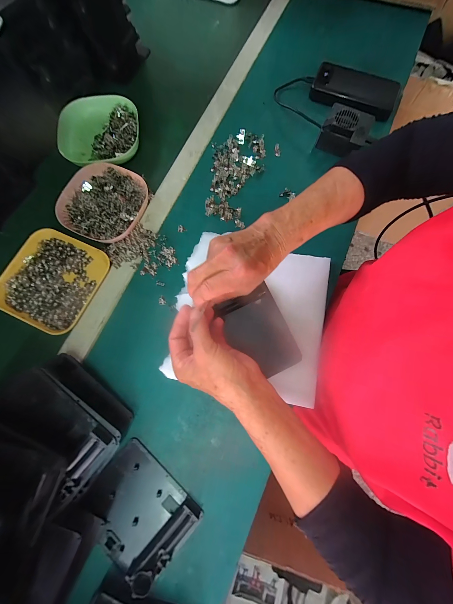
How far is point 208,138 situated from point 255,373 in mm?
438

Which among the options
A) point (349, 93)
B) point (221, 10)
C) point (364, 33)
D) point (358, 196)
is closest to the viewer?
point (358, 196)

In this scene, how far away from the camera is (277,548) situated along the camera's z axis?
39.8cm

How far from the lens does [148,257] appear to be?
37.8cm

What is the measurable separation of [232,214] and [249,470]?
1.253 feet

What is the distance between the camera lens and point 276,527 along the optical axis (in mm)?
435

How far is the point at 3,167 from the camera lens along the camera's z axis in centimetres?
38.6

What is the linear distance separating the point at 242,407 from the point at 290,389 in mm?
126

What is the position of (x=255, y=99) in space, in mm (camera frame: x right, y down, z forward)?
(56, -397, 456)

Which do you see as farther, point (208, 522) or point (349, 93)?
point (349, 93)

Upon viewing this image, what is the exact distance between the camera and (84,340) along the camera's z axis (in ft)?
1.138

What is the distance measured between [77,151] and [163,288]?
322mm

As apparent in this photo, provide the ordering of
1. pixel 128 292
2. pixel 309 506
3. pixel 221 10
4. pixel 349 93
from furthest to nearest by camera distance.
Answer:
pixel 221 10
pixel 349 93
pixel 128 292
pixel 309 506

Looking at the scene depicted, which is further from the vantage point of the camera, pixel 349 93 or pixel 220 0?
pixel 220 0

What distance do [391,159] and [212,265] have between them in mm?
270

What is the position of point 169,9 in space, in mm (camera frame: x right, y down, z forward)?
(-139, -717, 571)

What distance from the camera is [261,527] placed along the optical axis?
42.9 centimetres

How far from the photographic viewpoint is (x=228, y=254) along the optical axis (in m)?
0.229

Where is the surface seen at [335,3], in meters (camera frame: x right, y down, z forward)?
(0.243, -0.667, 0.520)

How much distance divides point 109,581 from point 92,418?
188 millimetres

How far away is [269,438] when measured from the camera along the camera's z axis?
8.63 inches

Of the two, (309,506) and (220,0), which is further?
(220,0)

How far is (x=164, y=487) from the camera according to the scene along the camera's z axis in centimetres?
30.3
